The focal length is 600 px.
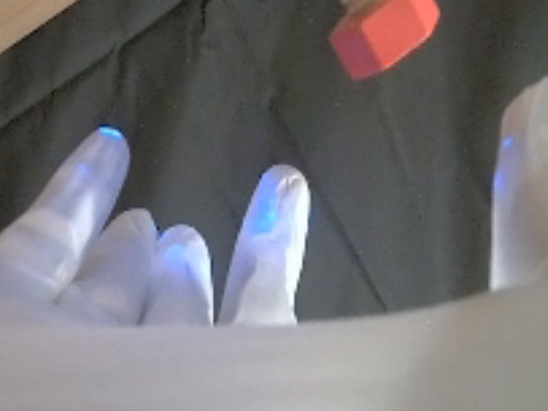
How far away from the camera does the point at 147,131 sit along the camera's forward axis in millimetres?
584

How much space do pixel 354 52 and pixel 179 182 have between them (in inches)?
17.84

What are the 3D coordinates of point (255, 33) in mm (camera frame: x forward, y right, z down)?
(628, -23, -158)

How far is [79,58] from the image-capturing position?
22.35 inches

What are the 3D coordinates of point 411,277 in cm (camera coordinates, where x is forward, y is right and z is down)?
(67.6, 14.7, 7.6)

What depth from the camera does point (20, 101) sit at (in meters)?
0.547

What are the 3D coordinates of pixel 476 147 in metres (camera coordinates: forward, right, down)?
(0.710, 0.222, -0.056)

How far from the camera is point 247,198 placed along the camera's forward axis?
617mm

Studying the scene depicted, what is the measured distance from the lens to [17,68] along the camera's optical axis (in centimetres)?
54.7

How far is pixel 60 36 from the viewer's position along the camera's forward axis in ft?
1.841

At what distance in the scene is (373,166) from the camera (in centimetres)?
66.6

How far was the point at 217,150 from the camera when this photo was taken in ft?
1.995

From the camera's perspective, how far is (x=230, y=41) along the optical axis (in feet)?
2.028
